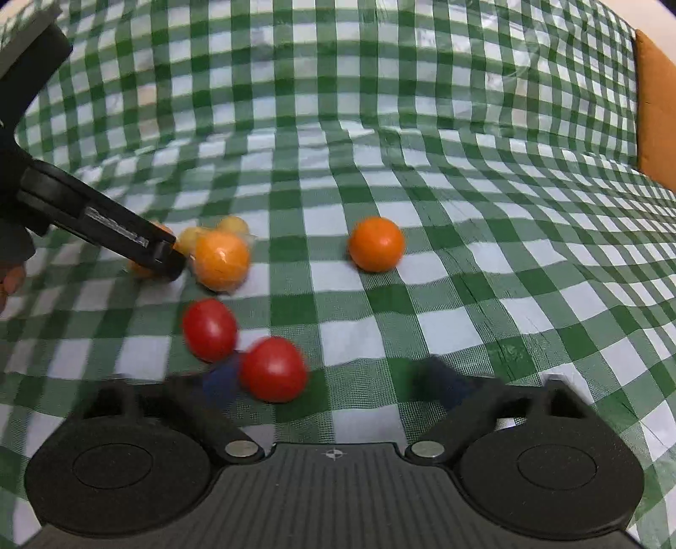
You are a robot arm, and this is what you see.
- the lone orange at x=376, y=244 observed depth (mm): 195
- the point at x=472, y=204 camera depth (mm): 262
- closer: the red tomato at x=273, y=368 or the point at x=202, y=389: point at x=202, y=389
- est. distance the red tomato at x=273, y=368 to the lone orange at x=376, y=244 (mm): 103
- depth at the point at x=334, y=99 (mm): 395
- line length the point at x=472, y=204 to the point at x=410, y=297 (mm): 135
